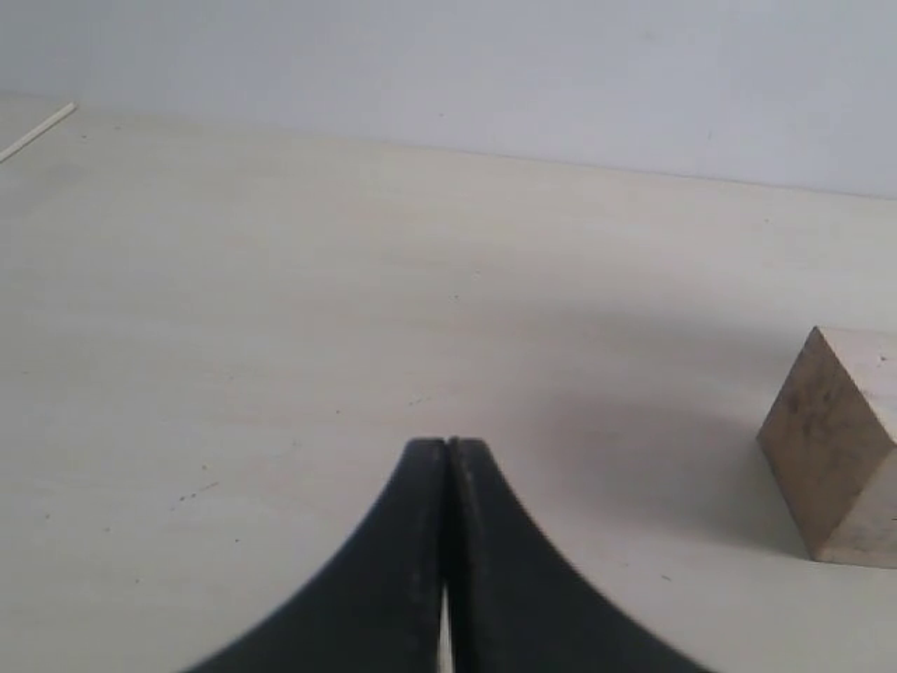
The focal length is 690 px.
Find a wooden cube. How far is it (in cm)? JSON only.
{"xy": [833, 447], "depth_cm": 30.6}
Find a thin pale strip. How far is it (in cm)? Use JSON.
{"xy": [41, 129], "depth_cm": 61.9}
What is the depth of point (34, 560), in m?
0.284
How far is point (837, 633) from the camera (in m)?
0.282
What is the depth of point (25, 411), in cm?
34.9
